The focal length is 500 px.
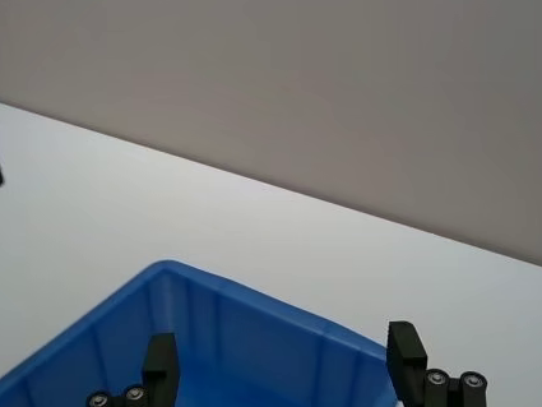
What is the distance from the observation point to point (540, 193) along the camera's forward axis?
0.44 meters

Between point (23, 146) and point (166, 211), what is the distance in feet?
0.82

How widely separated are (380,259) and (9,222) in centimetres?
37.0

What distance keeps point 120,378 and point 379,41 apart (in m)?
0.35

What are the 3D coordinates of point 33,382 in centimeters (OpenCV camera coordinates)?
(-12.5, 9.4, 26.0)

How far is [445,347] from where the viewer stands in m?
0.38

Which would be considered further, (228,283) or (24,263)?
(24,263)

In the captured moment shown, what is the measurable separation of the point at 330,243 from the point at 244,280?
0.321 ft

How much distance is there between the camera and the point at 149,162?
61.9cm

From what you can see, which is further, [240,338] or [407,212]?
[407,212]

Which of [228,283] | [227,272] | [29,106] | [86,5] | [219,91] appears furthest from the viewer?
[29,106]

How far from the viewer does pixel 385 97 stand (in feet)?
1.57

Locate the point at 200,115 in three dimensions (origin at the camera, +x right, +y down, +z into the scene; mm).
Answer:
(-84, -105, 605)

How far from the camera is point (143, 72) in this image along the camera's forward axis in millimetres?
620

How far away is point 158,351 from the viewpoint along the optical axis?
16.1 centimetres

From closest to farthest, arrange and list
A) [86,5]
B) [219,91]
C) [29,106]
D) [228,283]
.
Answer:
1. [228,283]
2. [219,91]
3. [86,5]
4. [29,106]

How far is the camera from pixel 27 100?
30.12 inches

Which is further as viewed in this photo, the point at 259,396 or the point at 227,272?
the point at 227,272

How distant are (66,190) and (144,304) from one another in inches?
11.09

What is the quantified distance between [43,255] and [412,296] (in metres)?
0.34

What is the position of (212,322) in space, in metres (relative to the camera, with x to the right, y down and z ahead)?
(-0.039, 0.080, 0.335)

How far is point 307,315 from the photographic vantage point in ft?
0.99

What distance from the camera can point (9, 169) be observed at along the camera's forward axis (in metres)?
0.59
